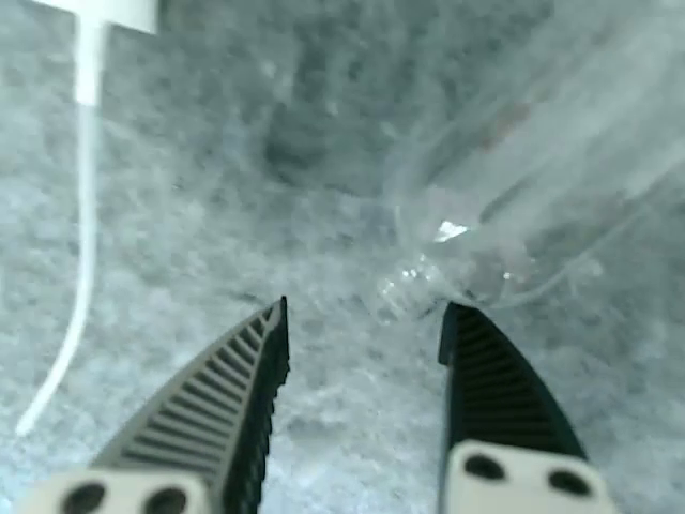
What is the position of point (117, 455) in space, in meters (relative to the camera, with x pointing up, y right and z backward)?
(-0.032, -0.037, -0.080)

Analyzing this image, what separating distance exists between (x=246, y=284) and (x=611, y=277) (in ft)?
0.357

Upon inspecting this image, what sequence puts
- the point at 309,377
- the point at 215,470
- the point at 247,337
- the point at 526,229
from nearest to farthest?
1. the point at 215,470
2. the point at 247,337
3. the point at 526,229
4. the point at 309,377

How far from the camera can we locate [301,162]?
133 millimetres

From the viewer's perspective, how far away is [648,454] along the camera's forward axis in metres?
0.169

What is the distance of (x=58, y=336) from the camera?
16.0 cm

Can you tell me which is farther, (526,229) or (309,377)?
(309,377)

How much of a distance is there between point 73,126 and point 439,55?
0.101 m

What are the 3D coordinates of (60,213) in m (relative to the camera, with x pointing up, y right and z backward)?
(0.014, -0.083, -0.144)

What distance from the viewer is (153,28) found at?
0.123 meters

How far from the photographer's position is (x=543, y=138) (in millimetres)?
129

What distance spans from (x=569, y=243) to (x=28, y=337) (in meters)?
0.174

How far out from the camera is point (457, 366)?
0.103 metres

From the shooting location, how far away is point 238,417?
9.1 cm

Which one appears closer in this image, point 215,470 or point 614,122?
point 215,470

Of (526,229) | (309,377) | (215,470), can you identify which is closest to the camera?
(215,470)

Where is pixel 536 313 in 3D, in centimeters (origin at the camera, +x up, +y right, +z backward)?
(-1.6, 6.0, -14.7)

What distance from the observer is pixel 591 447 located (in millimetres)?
167

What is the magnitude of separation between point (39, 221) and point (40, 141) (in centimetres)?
2.4

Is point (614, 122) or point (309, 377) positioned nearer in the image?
point (614, 122)

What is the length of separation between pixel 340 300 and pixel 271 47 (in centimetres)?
7.3

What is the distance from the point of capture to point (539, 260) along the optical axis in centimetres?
14.1

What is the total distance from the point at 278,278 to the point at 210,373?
0.048 meters
